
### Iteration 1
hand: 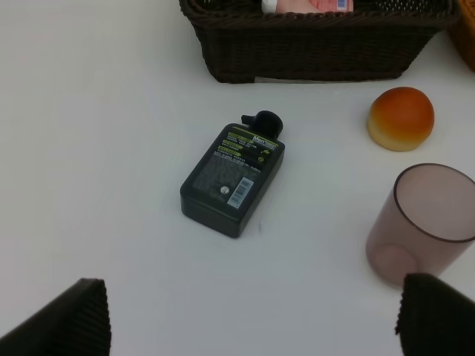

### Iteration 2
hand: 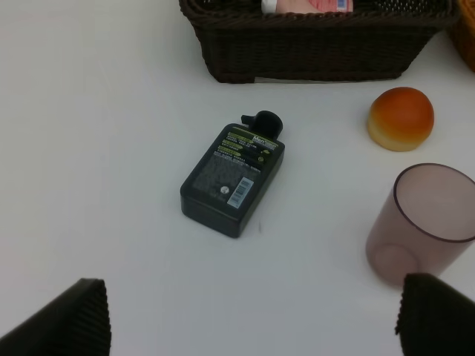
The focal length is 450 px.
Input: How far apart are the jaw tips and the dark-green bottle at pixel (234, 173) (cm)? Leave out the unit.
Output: 28.8
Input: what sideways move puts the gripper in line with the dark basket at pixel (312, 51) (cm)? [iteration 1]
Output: right 7.6
